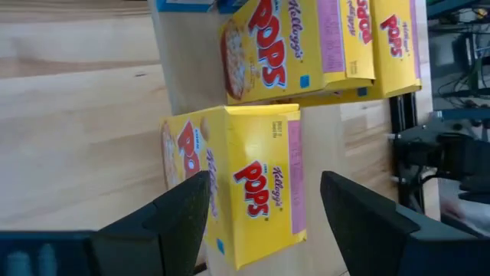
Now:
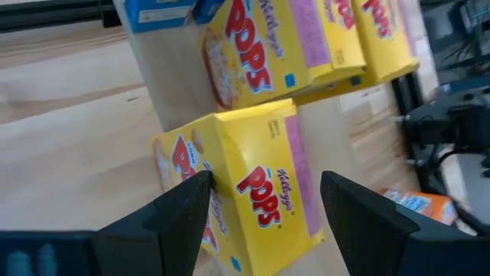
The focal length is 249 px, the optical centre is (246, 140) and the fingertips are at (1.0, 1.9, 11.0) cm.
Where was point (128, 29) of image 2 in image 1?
[153, 6]
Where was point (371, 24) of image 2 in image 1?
[386, 43]
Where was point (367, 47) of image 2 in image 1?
[378, 62]
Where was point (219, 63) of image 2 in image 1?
[236, 54]
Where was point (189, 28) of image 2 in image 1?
[211, 16]
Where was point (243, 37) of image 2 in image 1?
[265, 34]
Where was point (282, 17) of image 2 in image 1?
[307, 22]
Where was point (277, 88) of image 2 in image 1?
[291, 87]
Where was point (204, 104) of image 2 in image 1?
[214, 91]
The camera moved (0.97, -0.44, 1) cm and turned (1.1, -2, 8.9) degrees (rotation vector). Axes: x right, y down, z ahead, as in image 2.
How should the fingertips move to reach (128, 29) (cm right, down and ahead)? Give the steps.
Match in image 1: (153, 6)
Lens distortion: small
Without the rotation = (153, 6) rotated by (-1.1, 2, -8.9) degrees = (145, 29)
Parallax in x = 145 - 128 = 17 px
Pixels from centre = 145 - 246 = -101 px
Depth = (focal length · move right - pixels from centre · move ahead) / parallax = (249 · 0.97 - (-101) · 1) / 17 = (241.53 - (-101)) / 17 = 342.53 / 17 = 20.1 cm
Right of the camera ≈ -9.7 cm
Down from the camera ≈ -9.1 cm
Offset = (right, down, depth) - fingertips = (-9.7, -9.1, 20.1) - (1.0, 1.9, 11.0) = (-10.7, -11.0, 9.1) cm
Between the fingers? no
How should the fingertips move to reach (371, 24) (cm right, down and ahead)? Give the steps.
Match in image 1: (386, 43)
Lens distortion: small
Without the rotation = (386, 43) rotated by (-1.1, 2, -8.9) degrees = (380, 25)
Parallax in x = 380 - 371 = 9 px, too small to triangulate
Depth by eye ≈ 13.6 cm
Right of the camera = (x - centre x) · depth / focal length = (371 - 246) · 13.6 / 249 = 6.8 cm
Down from the camera = (y - centre y) · depth / focal length = (24 - 140) · 13.6 / 249 = -6.3 cm
Offset = (right, down, depth) - fingertips = (6.8, -6.3, 13.6) - (1.0, 1.9, 11.0) = (5.8, -8.2, 2.6) cm
Between the fingers? no
